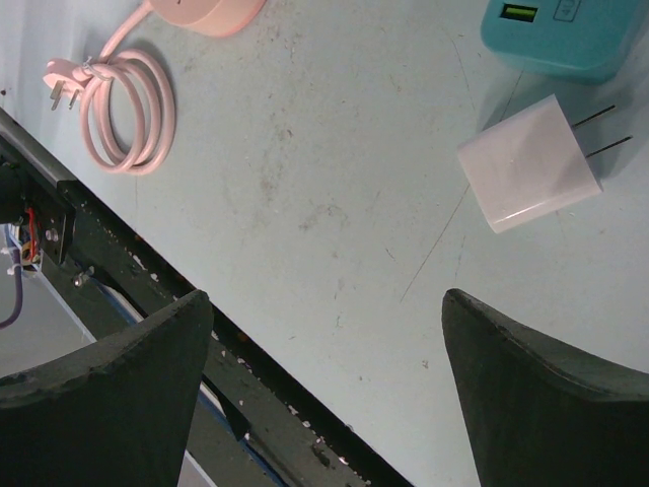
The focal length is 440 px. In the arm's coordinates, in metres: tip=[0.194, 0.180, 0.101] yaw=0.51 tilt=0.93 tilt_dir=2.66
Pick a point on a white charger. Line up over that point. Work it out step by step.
White charger: at (527, 162)
Spot straight below the gripper: (436, 256)
Error right in the picture ≈ 0.047 m
Error up in the picture ≈ 0.046 m
Picture right, in the arm's axes = (cos(yaw), sin(yaw)) = (cos(0.51), sin(0.51)) = (0.873, 0.488)
Picture up, in the arm's axes = (-sin(yaw), cos(yaw)) = (-0.488, 0.873)
Move = error right × picture right + error up × picture up = 0.047 × (0.873, 0.488) + 0.046 × (-0.488, 0.873) = (0.019, 0.063) m
Goal = tip + move = (0.194, 0.180) + (0.019, 0.063) = (0.213, 0.243) m
Distance to move = √(0.019² + 0.063²) = 0.066 m
Lined up to begin with (within 0.02 m)? 0.066 ≥ 0.02, so no
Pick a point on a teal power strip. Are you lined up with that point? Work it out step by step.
Teal power strip: at (563, 36)
Spot straight below the gripper: (436, 256)
Error right in the picture ≈ 0.058 m
Error up in the picture ≈ 0.090 m
Picture right, in the arm's axes = (cos(yaw), sin(yaw)) = (cos(0.51), sin(0.51)) = (0.873, 0.488)
Picture up, in the arm's axes = (-sin(yaw), cos(yaw)) = (-0.488, 0.873)
Move = error right × picture right + error up × picture up = 0.058 × (0.873, 0.488) + 0.090 × (-0.488, 0.873) = (0.007, 0.107) m
Goal = tip + move = (0.194, 0.180) + (0.007, 0.107) = (0.201, 0.287) m
Distance to move = √(0.007² + 0.107²) = 0.107 m
Lined up (within 0.02 m)? 0.107 ≥ 0.02, so no
